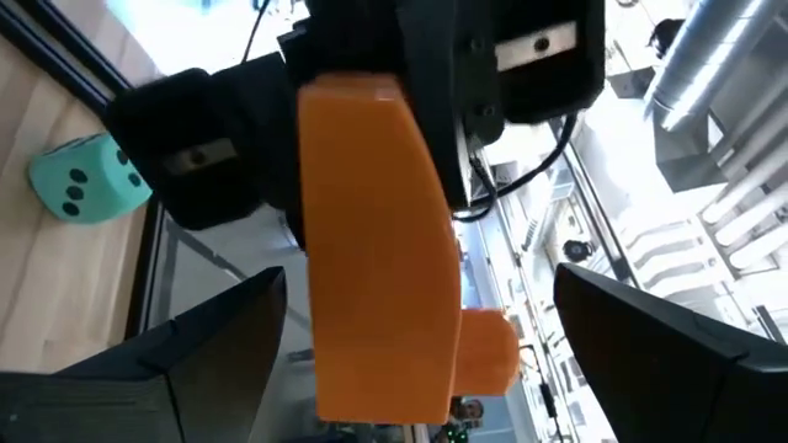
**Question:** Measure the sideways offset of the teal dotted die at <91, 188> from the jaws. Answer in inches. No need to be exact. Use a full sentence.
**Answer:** For the fingers to line up with the teal dotted die at <91, 188>, the hand should shift 13 inches left.

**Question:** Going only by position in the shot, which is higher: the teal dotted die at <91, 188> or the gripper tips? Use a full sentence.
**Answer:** The teal dotted die at <91, 188> is higher in the shot.

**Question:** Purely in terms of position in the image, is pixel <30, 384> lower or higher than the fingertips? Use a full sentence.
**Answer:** Pixel <30, 384> is lower in the image.

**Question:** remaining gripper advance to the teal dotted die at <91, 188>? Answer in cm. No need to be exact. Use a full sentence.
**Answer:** Only counting the approach direction, the teal dotted die at <91, 188> is forward of the fingertip plane by 30 centimetres.

